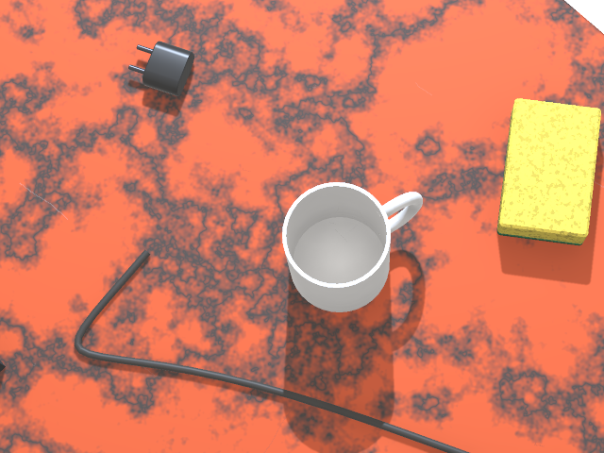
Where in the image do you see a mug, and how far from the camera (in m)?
(343, 243), 1.247 m

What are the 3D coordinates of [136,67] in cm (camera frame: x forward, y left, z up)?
(128.2, 14.0, 13.4)

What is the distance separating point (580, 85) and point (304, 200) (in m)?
0.275

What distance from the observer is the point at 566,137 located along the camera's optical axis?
122.9cm

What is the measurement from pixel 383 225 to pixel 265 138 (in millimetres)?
158

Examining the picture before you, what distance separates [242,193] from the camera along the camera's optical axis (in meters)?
1.265

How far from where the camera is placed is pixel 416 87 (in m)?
1.280

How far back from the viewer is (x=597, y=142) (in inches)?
48.35

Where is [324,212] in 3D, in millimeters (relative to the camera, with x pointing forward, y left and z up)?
(1231, -18, 11)

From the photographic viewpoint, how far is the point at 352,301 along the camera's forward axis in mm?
1200

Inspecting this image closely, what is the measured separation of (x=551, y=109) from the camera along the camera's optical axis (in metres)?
1.235

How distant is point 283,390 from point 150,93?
0.279m

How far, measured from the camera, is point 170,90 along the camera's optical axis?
50.06 inches

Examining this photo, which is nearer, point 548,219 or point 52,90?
point 548,219

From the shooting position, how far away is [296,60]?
4.234 ft

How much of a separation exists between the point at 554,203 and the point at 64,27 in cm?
44.4
